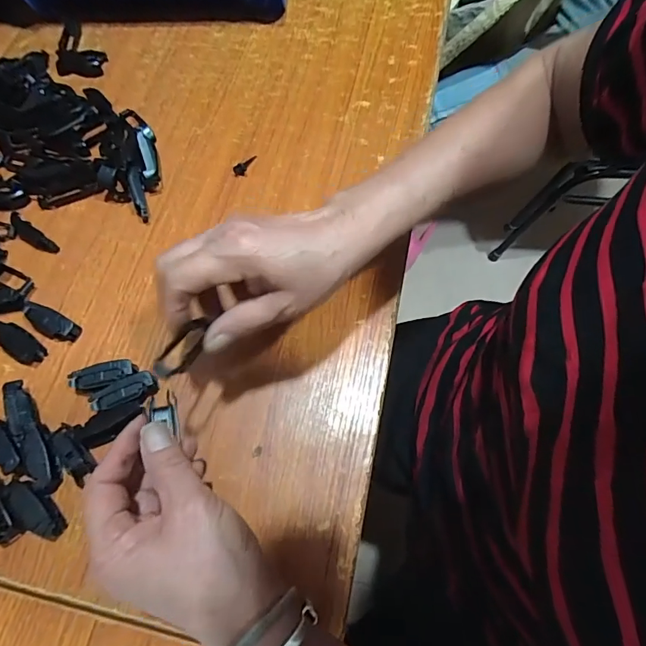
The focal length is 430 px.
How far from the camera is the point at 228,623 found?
0.664 feet

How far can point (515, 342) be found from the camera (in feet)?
0.867

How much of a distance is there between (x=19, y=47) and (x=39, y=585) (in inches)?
22.02

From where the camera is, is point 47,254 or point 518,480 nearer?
point 518,480

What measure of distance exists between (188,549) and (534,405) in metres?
0.200

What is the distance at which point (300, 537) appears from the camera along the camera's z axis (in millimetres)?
299

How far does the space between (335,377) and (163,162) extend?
0.284 m

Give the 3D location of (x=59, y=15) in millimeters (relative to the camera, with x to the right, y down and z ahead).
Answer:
(-317, -370, 512)

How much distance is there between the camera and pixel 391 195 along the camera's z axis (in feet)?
0.928

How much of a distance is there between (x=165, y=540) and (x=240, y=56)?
19.36 inches

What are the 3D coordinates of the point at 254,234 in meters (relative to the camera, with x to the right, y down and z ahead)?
(-0.040, -0.052, 0.250)

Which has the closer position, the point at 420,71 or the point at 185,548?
the point at 185,548

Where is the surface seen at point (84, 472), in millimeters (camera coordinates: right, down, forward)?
(-174, 109, 310)

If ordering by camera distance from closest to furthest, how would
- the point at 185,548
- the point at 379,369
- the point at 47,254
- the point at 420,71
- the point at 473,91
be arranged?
the point at 185,548
the point at 379,369
the point at 47,254
the point at 420,71
the point at 473,91

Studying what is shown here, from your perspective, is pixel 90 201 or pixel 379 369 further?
pixel 90 201

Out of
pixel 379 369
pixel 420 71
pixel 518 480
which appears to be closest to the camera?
pixel 518 480

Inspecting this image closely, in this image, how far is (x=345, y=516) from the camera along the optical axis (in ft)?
0.999

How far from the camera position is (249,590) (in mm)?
209

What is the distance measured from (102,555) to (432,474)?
27.9 centimetres

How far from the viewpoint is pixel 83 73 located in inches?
18.91

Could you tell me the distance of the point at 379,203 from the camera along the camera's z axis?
0.279 meters

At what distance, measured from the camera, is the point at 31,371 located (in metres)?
0.349

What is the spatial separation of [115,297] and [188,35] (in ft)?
1.111
